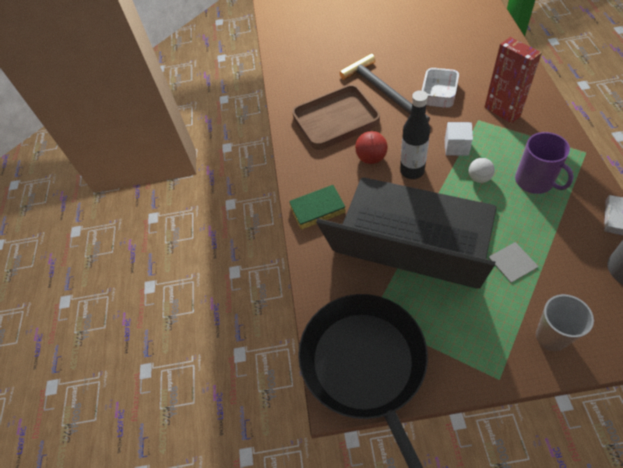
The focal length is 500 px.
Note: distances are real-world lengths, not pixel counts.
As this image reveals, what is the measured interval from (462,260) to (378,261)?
0.237 m

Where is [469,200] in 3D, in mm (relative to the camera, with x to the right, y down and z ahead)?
(358, -75, 1125)

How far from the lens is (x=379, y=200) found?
1150 millimetres

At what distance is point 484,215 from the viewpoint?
43.25 inches

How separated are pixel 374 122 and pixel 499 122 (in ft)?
1.037

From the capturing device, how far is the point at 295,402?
1794 mm

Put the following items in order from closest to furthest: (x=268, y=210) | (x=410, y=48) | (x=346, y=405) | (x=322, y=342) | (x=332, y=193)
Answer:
(x=346, y=405) < (x=322, y=342) < (x=332, y=193) < (x=410, y=48) < (x=268, y=210)

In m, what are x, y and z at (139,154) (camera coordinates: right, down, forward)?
(-0.794, -0.369, 2.289)

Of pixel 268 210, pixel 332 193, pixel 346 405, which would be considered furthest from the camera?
pixel 268 210

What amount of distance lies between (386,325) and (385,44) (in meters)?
0.898

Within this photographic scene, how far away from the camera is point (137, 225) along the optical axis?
2.316m

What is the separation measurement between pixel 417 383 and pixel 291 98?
0.856 metres

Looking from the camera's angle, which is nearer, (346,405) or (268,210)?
(346,405)

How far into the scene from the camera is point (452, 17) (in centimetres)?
152.2

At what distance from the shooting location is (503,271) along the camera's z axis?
1.028 metres

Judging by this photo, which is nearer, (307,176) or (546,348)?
(546,348)

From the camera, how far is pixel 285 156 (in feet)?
4.176

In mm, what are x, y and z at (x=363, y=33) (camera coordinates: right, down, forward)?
(159, -617, 1523)

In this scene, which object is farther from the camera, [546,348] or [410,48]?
[410,48]

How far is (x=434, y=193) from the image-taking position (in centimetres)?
114.5

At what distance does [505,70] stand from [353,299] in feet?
2.178

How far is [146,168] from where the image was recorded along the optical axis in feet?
7.772

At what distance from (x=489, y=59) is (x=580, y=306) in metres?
0.809
